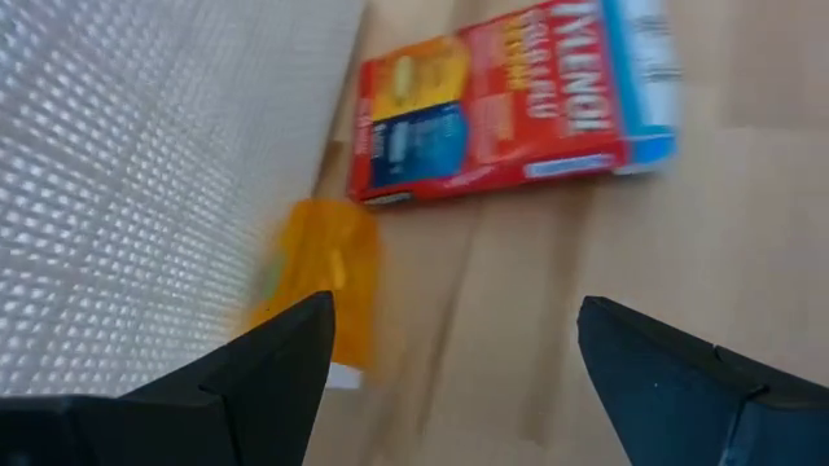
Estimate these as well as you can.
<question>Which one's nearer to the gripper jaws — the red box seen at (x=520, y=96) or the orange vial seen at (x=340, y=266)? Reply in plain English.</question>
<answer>It's the orange vial.</answer>
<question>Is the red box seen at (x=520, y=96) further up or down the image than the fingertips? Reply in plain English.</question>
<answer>In the image, the red box seen at (x=520, y=96) appears further up.</answer>
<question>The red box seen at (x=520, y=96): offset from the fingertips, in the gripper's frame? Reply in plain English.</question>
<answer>Go 3.2 cm to the right, 5.1 cm up and 8.9 cm forward.</answer>
